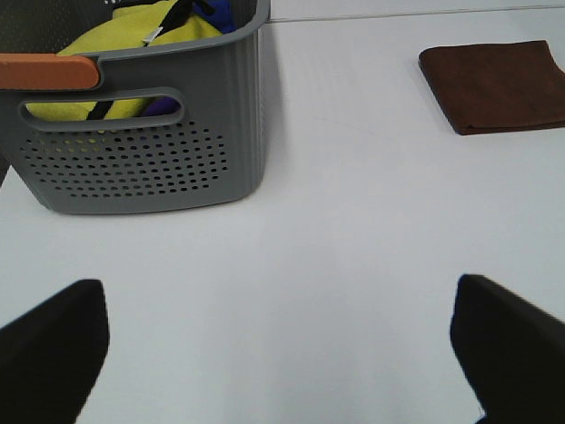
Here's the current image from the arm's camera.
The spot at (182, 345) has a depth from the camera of 357 mm.
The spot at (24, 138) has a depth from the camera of 339 mm.
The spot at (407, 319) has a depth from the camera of 366 mm.
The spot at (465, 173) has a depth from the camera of 457 mm.
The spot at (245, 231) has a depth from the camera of 420 mm.
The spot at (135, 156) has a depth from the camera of 364 mm.
